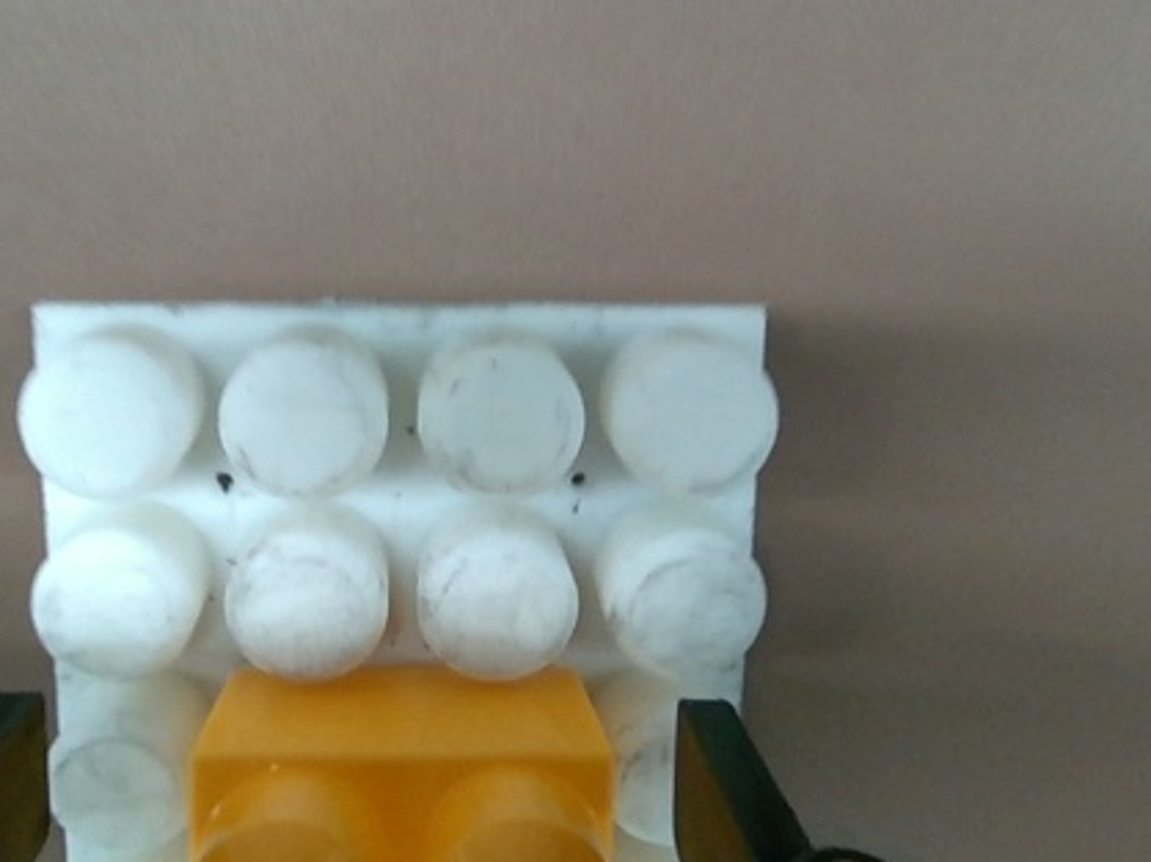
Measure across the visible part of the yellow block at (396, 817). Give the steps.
Real span ≈ 6.2 cm
Opposite edges: (191, 817), (612, 817)
Span in the image = 612 - 191 = 421 px
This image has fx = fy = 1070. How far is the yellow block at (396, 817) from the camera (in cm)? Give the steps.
Depth = focal length · real span / span in the image = 1070 · 6.2 / 421 = 15.8 cm
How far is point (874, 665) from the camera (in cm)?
21.0
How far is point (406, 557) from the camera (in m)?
0.19
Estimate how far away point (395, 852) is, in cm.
15.6
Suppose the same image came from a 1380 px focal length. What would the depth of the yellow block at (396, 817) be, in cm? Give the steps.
Depth = focal length · real span / span in the image = 1380 · 6.2 / 421 = 20.3 cm
